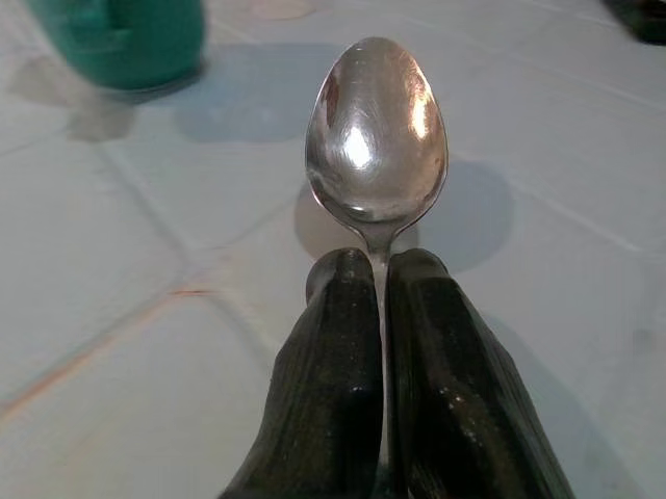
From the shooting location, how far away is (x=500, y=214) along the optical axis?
0.458 feet

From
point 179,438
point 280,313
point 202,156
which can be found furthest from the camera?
point 202,156

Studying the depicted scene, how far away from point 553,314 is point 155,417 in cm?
10.3

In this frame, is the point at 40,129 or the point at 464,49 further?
the point at 464,49

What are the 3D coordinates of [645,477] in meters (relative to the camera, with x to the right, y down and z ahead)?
(0.065, 0.048, 0.085)

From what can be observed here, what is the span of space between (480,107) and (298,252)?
0.125m

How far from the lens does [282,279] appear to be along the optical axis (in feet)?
0.391

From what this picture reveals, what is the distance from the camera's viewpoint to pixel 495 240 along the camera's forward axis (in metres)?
0.131

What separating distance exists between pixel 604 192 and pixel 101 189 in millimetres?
180

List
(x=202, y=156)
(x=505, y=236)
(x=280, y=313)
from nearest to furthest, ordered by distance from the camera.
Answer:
(x=280, y=313) < (x=505, y=236) < (x=202, y=156)

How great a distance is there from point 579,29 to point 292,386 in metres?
0.316

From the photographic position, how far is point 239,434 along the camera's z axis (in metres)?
0.090

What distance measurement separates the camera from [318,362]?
6.2cm

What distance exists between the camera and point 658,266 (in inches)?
5.00

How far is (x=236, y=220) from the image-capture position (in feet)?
0.445

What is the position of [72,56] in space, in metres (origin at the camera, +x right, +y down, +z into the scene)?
(-0.110, -0.079, 0.179)

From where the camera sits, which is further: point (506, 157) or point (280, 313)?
point (506, 157)

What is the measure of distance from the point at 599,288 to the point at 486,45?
0.610ft

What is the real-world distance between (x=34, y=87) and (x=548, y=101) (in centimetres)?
24.7

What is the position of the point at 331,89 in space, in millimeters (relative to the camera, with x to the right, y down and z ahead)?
(0, -44, 122)

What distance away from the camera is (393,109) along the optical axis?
0.119 m

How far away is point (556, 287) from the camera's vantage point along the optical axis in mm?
120

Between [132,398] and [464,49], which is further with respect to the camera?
[464,49]
